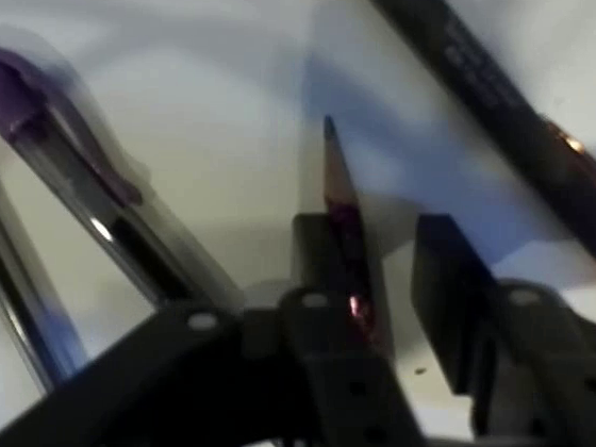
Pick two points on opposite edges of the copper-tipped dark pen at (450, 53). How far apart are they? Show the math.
True size ≈ 1.1 cm
Opposite edges: (431, 71), (473, 34)
Size in the image = √((473 - 431)² + (71 - 34)²) = 56 px
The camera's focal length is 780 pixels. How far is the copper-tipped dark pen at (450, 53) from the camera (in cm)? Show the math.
Distance from the camera = focal length · true size / size in the image = 780 · 1.1 / 56 = 15.3 cm
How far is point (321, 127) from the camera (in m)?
0.167
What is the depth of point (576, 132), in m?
0.168
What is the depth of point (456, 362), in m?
0.142
